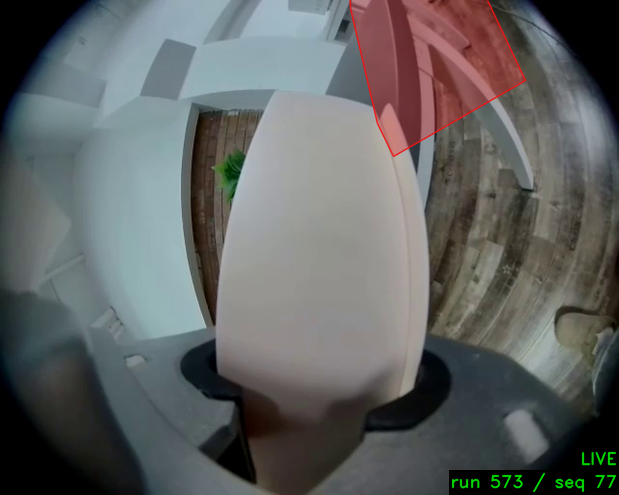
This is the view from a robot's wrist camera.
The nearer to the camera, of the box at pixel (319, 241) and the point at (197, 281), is the box at pixel (319, 241).
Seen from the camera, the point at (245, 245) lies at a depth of 63 mm.
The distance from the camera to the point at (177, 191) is 618 mm.
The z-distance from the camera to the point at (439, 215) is 677 mm.
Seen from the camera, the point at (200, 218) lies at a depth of 807 mm.
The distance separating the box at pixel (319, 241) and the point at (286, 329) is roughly 40 mm.
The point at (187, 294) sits 827 mm from the camera.
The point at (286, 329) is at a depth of 57 mm.
